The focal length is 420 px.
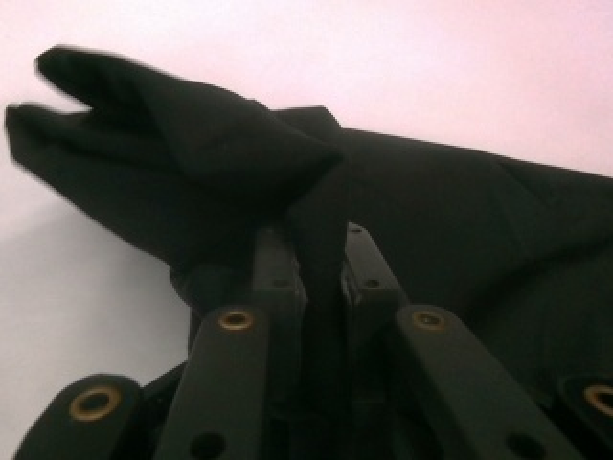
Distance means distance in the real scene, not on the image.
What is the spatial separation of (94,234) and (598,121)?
0.336m

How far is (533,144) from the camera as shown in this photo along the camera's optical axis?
0.280 metres

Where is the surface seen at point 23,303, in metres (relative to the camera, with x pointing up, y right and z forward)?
(-0.028, -0.108, 0.148)

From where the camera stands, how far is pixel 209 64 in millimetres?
221

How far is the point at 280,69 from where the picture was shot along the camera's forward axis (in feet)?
0.772

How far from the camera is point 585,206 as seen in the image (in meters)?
0.265

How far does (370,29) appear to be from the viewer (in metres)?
0.273

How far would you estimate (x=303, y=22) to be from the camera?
0.256 m

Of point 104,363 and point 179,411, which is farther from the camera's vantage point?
point 104,363

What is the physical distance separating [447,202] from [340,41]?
0.120m

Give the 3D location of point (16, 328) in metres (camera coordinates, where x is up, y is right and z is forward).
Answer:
(-0.037, -0.108, 0.145)

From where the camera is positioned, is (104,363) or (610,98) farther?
(610,98)

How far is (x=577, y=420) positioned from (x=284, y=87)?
0.681 ft

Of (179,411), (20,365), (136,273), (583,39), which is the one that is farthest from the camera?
(583,39)

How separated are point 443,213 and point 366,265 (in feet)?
0.489

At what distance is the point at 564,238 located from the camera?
0.817ft

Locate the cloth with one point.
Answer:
(179, 144)

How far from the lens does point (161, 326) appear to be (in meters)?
0.162
